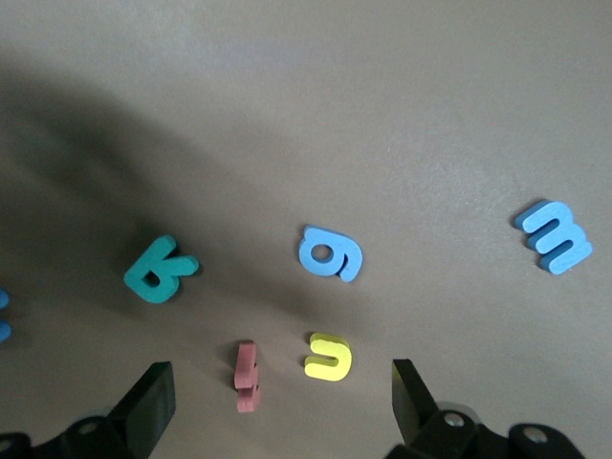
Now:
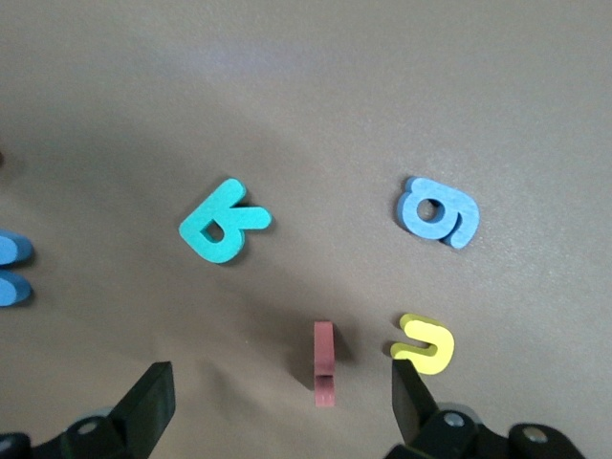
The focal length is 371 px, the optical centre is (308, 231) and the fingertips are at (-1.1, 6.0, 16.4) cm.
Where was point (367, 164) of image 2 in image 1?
[271, 217]
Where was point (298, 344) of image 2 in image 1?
[228, 362]
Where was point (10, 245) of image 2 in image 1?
out of view
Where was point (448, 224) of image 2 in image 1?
[338, 263]
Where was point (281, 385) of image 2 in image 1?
[216, 395]
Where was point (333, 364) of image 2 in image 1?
[256, 377]
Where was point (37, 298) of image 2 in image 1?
[17, 337]
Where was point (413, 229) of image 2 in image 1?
[309, 269]
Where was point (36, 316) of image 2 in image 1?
[18, 351]
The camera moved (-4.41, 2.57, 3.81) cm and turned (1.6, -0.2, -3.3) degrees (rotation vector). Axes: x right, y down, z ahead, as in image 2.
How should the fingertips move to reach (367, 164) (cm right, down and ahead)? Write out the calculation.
In image 1: (271, 217)
Lens distortion: small
With the camera's turn undone = (271, 217) rotated by (-1.6, 0.2, 3.3) degrees = (273, 225)
Disparity in x = 273 − 367 = -94 px
Pixels from centre = 273 − 308 = -35 px
Depth = (focal length × move right − pixels from centre × move ahead) / disparity = (371 × (-4.41) − (-35) × 3.81) / (-94) = (-1636.11 − (-133.35)) / (-94) = -1502.76 / (-94) = 16.0 cm
Right of the camera = (x − centre x) × depth / focal length = (367 − 308) × 16.0 / 371 = 2.5 cm
Down from the camera = (y − centre y) × depth / focal length = (164 − 231) × 16.0 / 371 = -2.9 cm
From the fingertips = (right, down, depth) − fingertips = (2.5, -2.9, 16.0) − (-1.1, 6.0, 16.4) = (3.6, -8.9, -0.4) cm
If I closed now, would that point be between the fingertips? no
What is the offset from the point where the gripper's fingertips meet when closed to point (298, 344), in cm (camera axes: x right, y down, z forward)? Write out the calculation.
In image 1: (228, 362)
Lens distortion: small
With the camera's turn undone = (228, 362) rotated by (-1.6, 0.2, 3.3) degrees = (221, 369)
Disparity in x = 221 − 298 = -77 px
Pixels from centre = 221 − 308 = -87 px
Depth = (focal length × move right − pixels from centre × move ahead) / disparity = (371 × (-4.41) − (-87) × 3.81) / (-77) = (-1636.11 − (-331.47)) / (-77) = -1304.64 / (-77) = 16.9 cm
Right of the camera = (x − centre x) × depth / focal length = (298 − 308) × 16.9 / 371 = -0.5 cm
Down from the camera = (y − centre y) × depth / focal length = (344 − 231) × 16.9 / 371 = 5.1 cm
From the fingertips = (right, down, depth) − fingertips = (-0.5, 5.1, 16.9) − (-1.1, 6.0, 16.4) = (0.6, -0.9, 0.5) cm
If I closed now, would that point be between the fingertips? maybe
